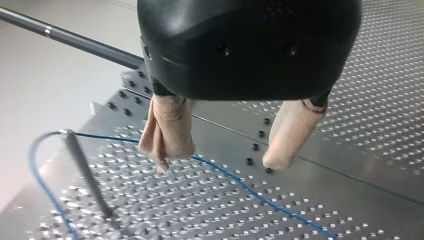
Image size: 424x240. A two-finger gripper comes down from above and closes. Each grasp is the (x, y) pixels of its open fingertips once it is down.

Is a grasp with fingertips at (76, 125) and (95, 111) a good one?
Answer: No

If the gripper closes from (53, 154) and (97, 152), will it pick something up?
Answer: Yes

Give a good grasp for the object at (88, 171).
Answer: [[73, 166], [80, 139]]

